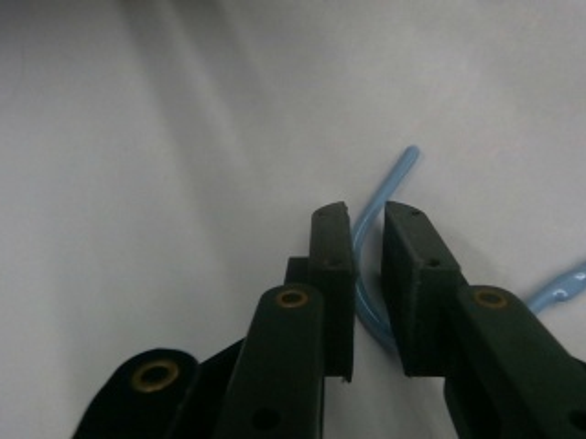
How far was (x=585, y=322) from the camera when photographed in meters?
0.10

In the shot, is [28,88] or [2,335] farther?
[28,88]

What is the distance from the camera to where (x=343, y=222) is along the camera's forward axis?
91mm

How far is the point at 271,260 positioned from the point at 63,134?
3.66 inches

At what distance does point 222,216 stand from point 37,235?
63 mm

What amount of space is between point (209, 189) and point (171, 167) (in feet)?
0.06

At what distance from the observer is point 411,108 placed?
0.415ft

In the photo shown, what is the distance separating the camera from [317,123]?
13.1cm

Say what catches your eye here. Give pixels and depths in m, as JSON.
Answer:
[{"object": "hook", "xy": [394, 180], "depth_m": 0.119}]

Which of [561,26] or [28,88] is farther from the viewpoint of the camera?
[28,88]

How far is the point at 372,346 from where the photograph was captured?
10.5 centimetres

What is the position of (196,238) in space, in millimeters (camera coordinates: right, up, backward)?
(-29, -6, -126)

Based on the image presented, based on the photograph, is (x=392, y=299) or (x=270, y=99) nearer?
(x=392, y=299)

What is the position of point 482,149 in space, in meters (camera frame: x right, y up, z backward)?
(0.058, 0.022, -0.117)

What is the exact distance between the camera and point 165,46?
0.15 m

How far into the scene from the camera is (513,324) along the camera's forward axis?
6.0cm

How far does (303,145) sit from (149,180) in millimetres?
52

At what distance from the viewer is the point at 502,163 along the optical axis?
11.4 centimetres
